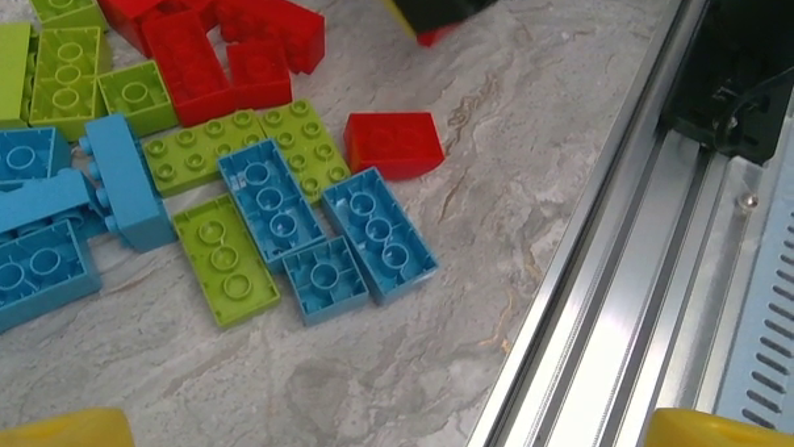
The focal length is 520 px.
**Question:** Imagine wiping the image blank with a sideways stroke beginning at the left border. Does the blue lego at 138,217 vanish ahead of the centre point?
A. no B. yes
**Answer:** B

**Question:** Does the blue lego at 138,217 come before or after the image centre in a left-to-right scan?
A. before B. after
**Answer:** A

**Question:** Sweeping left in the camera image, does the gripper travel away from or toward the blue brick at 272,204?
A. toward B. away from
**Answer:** A

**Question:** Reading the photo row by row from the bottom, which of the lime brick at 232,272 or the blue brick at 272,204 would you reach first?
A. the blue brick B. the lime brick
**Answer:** B

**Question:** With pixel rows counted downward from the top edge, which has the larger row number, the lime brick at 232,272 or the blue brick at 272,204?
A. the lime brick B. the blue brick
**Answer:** A

